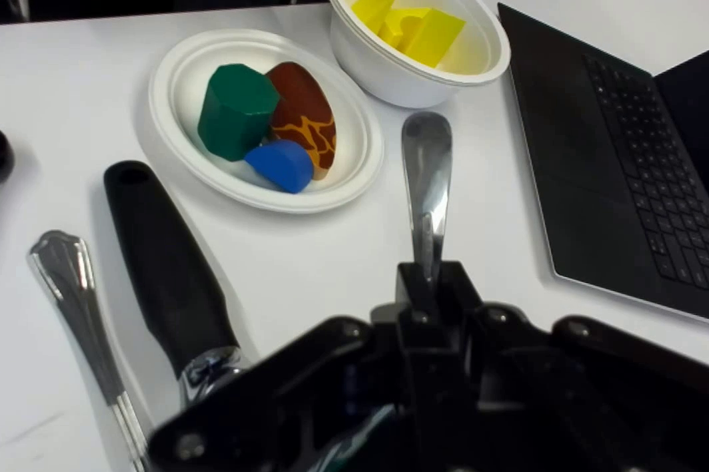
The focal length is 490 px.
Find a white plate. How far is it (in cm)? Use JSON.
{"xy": [257, 48], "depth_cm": 34.2}
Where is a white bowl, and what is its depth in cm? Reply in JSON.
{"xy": [414, 85], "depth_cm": 34.9}
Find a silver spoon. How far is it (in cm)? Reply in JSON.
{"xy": [426, 134], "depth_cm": 17.8}
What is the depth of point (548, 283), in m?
0.355
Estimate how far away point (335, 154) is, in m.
0.332
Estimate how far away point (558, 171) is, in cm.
42.0
